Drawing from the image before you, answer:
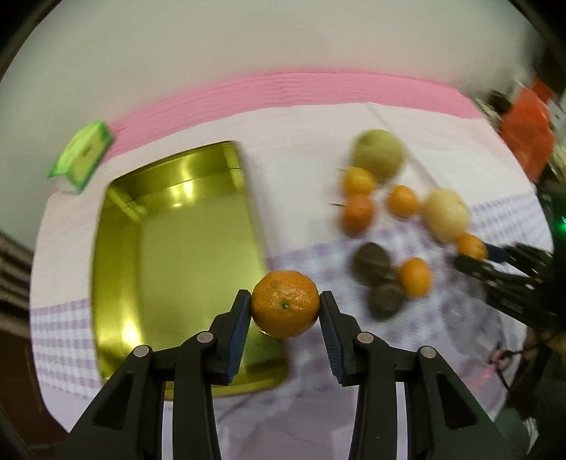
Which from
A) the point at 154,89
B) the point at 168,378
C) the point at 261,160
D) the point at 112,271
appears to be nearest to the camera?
the point at 168,378

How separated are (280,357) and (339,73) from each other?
0.54m

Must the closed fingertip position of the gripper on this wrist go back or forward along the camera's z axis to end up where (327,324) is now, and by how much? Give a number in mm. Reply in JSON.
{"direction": "back", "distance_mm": 39}

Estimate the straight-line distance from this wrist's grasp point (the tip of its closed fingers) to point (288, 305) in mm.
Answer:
28

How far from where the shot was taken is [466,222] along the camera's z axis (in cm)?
18.2

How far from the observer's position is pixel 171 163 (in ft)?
0.70

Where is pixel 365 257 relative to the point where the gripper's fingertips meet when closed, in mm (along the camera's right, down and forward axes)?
(73, -19, 55)

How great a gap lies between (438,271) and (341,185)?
0.15m

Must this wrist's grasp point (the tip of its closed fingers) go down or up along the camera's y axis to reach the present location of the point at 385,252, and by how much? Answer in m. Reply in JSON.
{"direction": "up", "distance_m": 0.023}

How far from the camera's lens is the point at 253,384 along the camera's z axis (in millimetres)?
124

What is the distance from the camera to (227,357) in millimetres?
70

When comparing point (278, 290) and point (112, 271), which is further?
point (112, 271)

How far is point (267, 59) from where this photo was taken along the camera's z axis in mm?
334

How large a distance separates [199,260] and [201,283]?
0.03m

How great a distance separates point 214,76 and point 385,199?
0.41m

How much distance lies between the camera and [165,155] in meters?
0.27

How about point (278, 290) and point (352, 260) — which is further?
point (352, 260)

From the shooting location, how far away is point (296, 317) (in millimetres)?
103

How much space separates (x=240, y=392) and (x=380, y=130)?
0.28 m

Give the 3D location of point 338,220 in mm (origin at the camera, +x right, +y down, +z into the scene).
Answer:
(57, -21, 228)

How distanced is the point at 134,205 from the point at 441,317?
0.40 meters

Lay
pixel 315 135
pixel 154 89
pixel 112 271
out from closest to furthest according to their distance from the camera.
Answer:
pixel 112 271 < pixel 315 135 < pixel 154 89

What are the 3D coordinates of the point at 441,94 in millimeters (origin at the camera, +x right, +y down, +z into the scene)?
(434, -401, 379)

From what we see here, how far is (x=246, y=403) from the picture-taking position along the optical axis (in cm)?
15.5

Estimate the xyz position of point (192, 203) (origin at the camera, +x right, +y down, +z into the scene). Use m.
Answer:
(-0.107, -0.042, 0.236)

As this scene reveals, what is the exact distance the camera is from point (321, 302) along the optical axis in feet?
0.36

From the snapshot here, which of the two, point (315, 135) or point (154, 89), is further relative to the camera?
point (154, 89)
